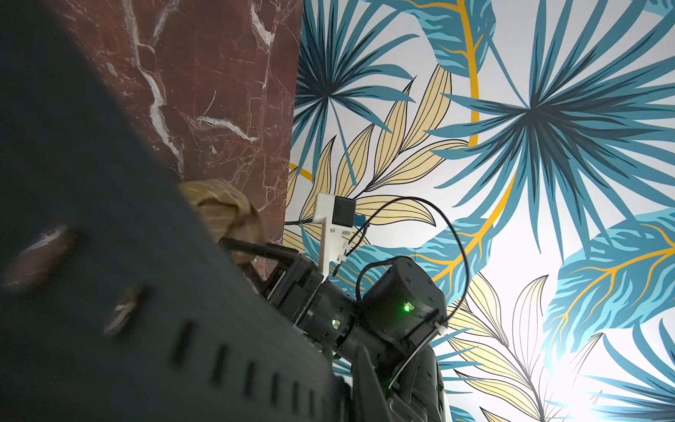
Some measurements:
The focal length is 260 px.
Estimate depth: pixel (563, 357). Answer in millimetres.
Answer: Its depth is about 546mm.
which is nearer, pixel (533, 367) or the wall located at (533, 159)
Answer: The wall located at (533, 159) is nearer.
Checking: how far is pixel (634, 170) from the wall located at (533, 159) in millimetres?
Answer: roughly 159mm
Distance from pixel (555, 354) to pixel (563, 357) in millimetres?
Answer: I get 16mm.
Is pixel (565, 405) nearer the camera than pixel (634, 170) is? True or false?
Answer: false
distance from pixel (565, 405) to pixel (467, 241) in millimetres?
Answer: Around 414mm, point to point.
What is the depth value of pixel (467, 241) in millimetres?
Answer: Estimated at 556mm.
